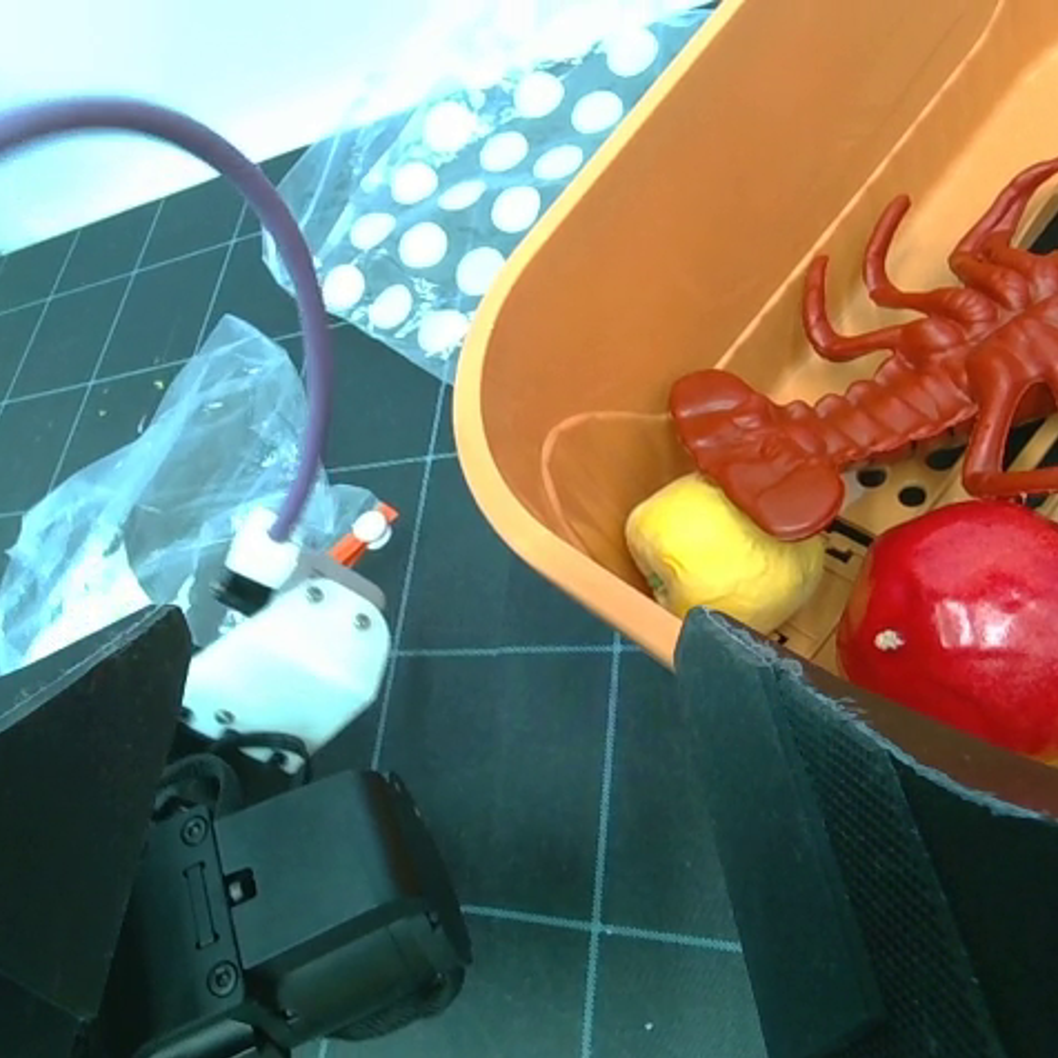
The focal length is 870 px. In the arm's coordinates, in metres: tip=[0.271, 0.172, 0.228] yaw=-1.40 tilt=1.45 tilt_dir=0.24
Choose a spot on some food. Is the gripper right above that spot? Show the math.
Food: at (941, 378)
Where the gripper would land: (723, 862)
Gap right in the image ≈ 0.108 m
Gap up in the image ≈ 0.132 m
Image right, in the arm's axes = (cos(yaw), sin(yaw)) = (cos(-1.40), sin(-1.40)) = (0.170, -0.985)
Image up, in the arm's axes = (-sin(yaw), cos(yaw)) = (0.985, 0.170)
Move = gap right × image right + gap up × image up = 0.108 × (0.170, -0.985) + 0.132 × (0.985, 0.170) = (0.148, -0.084) m
Goal = tip + move = (0.271, 0.172) + (0.148, -0.084) = (0.419, 0.088) m
Distance to move = √(0.148² + (-0.084)²) = 0.170 m
Lined up (within 0.02 m)? 0.170 ≥ 0.02, so no
